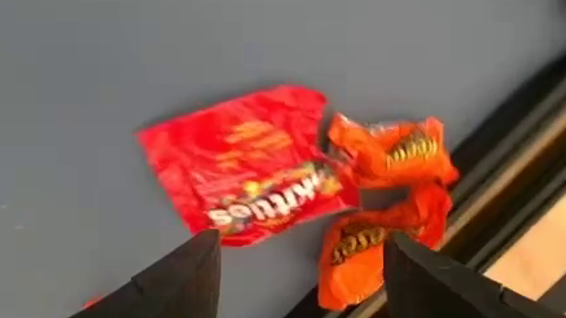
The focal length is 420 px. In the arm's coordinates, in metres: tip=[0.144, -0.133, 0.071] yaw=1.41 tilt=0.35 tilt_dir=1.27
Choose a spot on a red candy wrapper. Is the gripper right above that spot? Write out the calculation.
Red candy wrapper: at (251, 180)
Where the gripper would land: (235, 157)
Gap right in the picture: about 0.006 m
Gap up in the picture: about -0.010 m
Picture right, in the arm's axes = (cos(yaw), sin(yaw)) = (cos(1.41), sin(1.41)) = (0.160, 0.987)
Picture up, in the arm's axes = (-sin(yaw), cos(yaw)) = (-0.987, 0.160)
Move = gap right * picture right + gap up * picture up = 0.006 * (0.160, 0.987) + (-0.010) * (-0.987, 0.160) = (0.011, 0.004) m
Target = tip + move = (0.144, -0.133) + (0.011, 0.004) = (0.155, -0.129) m
Distance to move = sqrt(0.011^2 + 0.004^2) = 0.012 m
Lined up (within 0.02 m)? 0.012 < 0.02, so yes
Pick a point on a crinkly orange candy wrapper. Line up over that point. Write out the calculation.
Crinkly orange candy wrapper: at (358, 234)
Where the gripper would land: (235, 157)
Gap right in the picture: about 0.057 m
Gap up in the picture: about -0.044 m
Picture right, in the arm's axes = (cos(yaw), sin(yaw)) = (cos(1.41), sin(1.41)) = (0.160, 0.987)
Picture up, in the arm's axes = (-sin(yaw), cos(yaw)) = (-0.987, 0.160)
Move = gap right * picture right + gap up * picture up = 0.057 * (0.160, 0.987) + (-0.044) * (-0.987, 0.160) = (0.053, 0.049) m
Target = tip + move = (0.144, -0.133) + (0.053, 0.049) = (0.197, -0.084) m
Distance to move = sqrt(0.053^2 + 0.049^2) = 0.072 m
Lined up before moving (within 0.02 m)? 0.072 >= 0.02, so no
